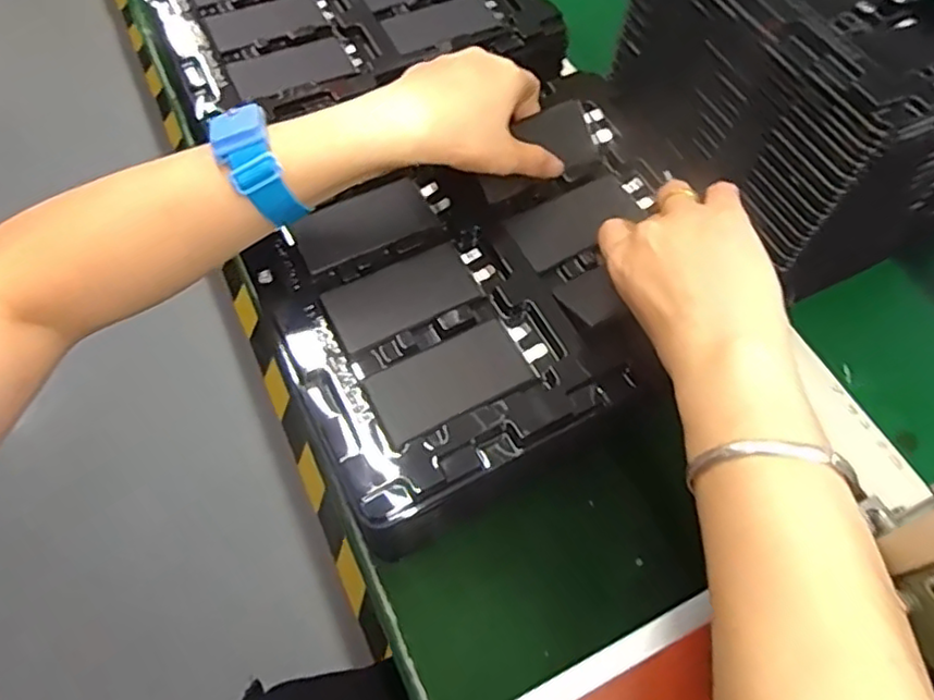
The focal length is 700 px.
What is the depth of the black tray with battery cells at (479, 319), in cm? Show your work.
Edges: (282, 365), (661, 177)
Physical span ~ 24.4 cm
Span in the image = sqrt((661 - 282)**2 + (365 - 177)**2) = 423 px
Distance from the camera = focal length * physical span / span in the image = 700 * 24.4 / 423 = 40.4 cm
